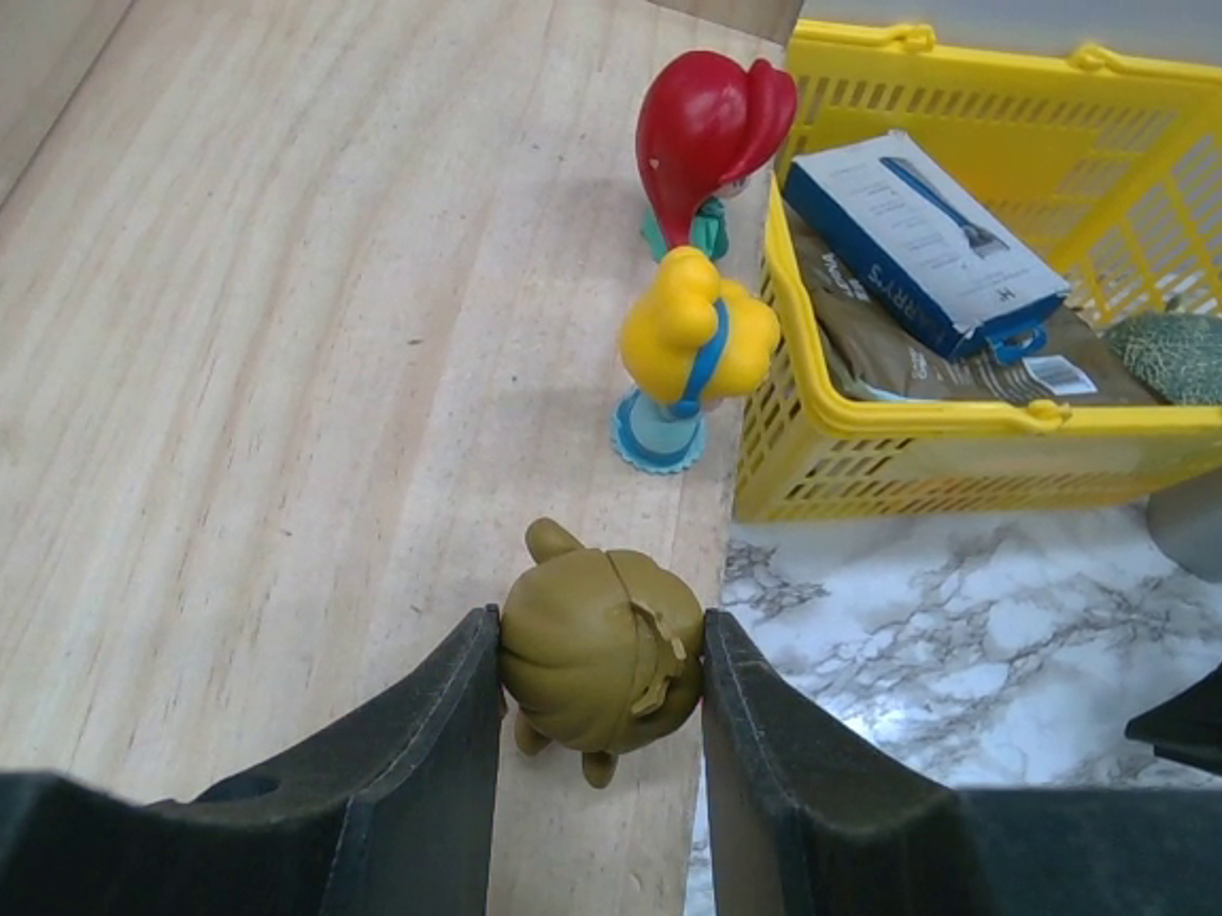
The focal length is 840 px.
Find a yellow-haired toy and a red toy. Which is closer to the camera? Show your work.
Yellow-haired toy: pixel (700, 338), depth ~ 16.3 cm
Red toy: pixel (713, 122), depth ~ 19.1 cm
Comparison: 16.3 < 19.1
Closer: yellow-haired toy
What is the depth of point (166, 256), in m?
0.198
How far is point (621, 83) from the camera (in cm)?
25.3
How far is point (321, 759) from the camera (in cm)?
8.1
